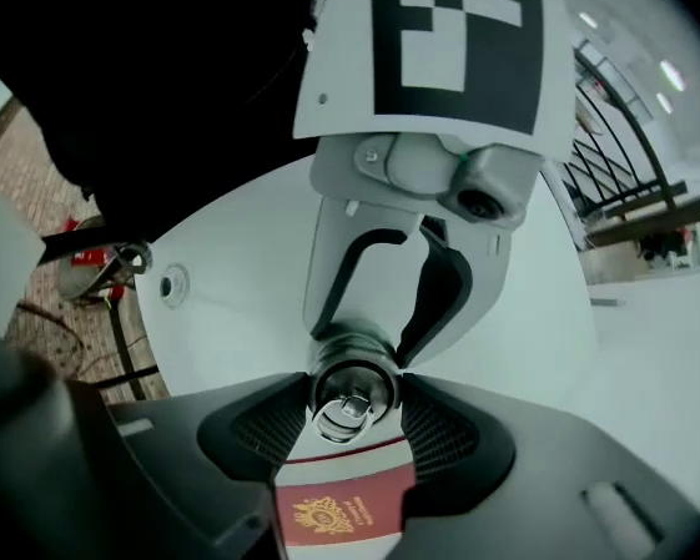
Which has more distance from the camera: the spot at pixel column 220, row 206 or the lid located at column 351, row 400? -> spot at pixel column 220, row 206
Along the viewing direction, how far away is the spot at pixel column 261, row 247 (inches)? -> 9.0
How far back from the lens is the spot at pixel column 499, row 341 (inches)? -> 8.6
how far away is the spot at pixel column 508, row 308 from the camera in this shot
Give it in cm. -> 22.5
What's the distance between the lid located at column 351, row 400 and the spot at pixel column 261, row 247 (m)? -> 0.214
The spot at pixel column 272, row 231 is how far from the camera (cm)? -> 23.1
